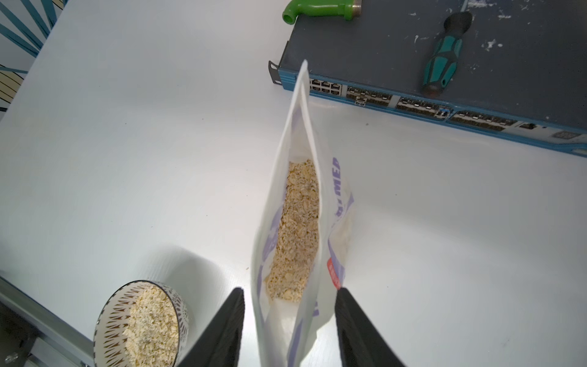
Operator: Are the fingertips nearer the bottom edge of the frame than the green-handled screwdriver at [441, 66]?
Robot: Yes.
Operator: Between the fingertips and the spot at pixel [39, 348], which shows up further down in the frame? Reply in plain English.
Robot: The spot at pixel [39, 348] is further down in the frame.
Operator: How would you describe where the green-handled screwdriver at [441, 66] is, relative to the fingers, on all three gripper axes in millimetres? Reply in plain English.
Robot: Estimate: 162 mm right, 91 mm up and 188 mm forward.
